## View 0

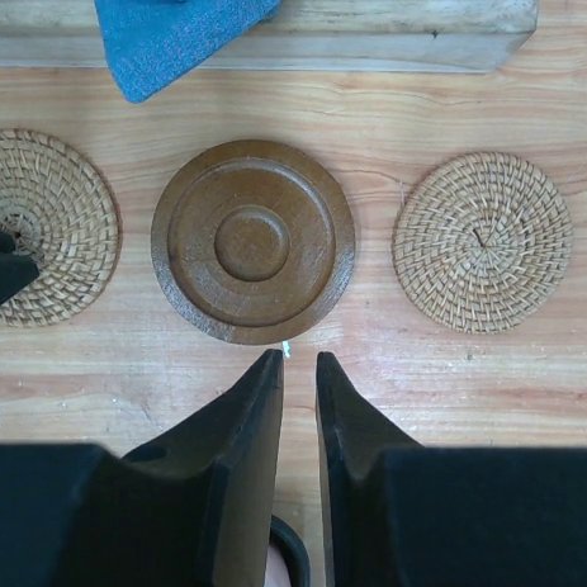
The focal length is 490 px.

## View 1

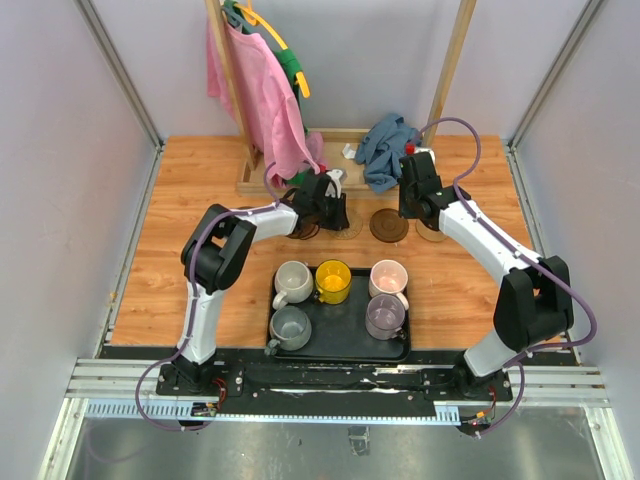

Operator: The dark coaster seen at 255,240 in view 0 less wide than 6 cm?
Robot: no
